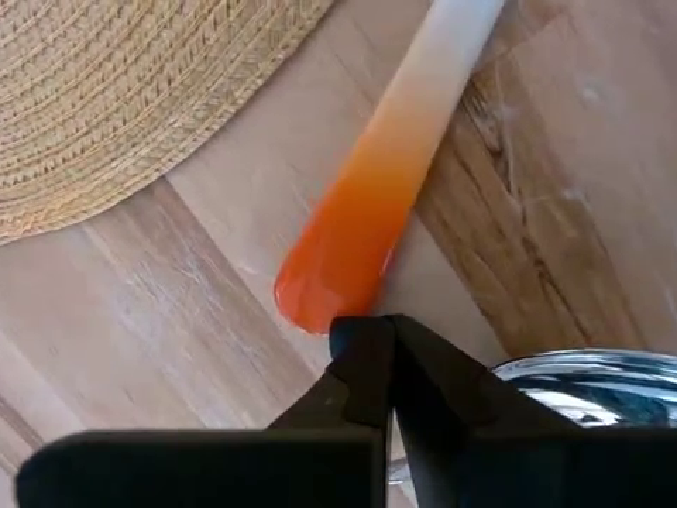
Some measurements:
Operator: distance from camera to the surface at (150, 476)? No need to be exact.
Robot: 4 cm
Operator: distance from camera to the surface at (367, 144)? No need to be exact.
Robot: 10 cm
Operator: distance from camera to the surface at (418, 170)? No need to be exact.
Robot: 10 cm
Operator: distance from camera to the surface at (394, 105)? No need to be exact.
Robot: 10 cm
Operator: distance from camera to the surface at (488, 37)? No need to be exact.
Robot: 9 cm
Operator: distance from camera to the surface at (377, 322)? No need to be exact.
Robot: 10 cm
